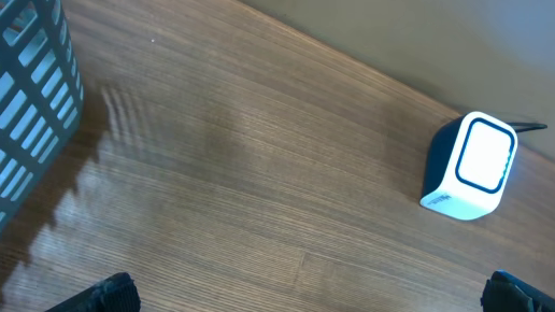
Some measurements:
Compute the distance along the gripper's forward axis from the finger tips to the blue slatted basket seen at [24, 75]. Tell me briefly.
Close to 0.152 meters.
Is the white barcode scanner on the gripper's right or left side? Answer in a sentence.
The answer is right.
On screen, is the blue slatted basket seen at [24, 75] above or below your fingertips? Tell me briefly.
In the photo, the blue slatted basket seen at [24, 75] is above the fingertips.
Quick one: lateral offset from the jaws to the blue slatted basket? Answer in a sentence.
I'd say 0.183 meters to the left.
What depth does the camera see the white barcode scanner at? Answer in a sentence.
That's 0.427 meters.
